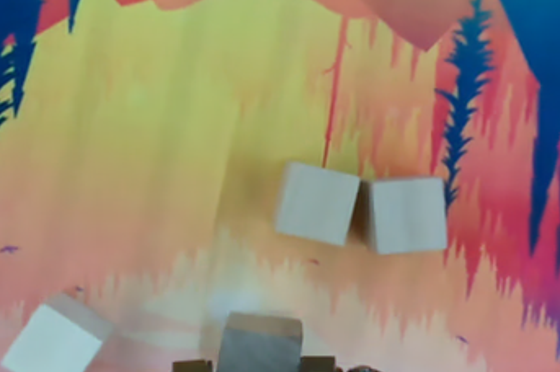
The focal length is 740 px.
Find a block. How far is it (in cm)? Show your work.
Pixel: (320, 190)
Endpoints: (279, 195), (352, 212)
Size in the image = √((352 - 279)² + (212 - 195)²) = 75 px
Actual size ≈ 3.1 cm
Depth = focal length · actual size / size in the image = 740 · 3.1 / 75 = 30.6 cm
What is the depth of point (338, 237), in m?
0.306
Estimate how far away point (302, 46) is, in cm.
33.1
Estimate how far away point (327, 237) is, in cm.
30.6
